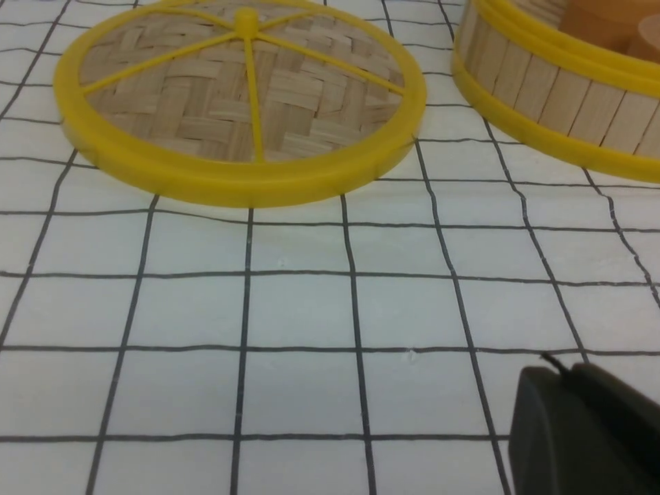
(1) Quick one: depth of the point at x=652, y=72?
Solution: Around 33.2 cm.
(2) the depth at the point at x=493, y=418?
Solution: I'd estimate 24.8 cm.
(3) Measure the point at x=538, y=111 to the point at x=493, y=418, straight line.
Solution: Best guess: 20.5 cm.
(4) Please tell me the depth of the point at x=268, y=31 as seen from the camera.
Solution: Close to 38.5 cm.
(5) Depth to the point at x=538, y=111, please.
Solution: Estimated at 37.5 cm.
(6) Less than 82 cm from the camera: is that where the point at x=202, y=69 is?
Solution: Yes
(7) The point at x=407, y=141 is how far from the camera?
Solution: Estimated at 36.1 cm.
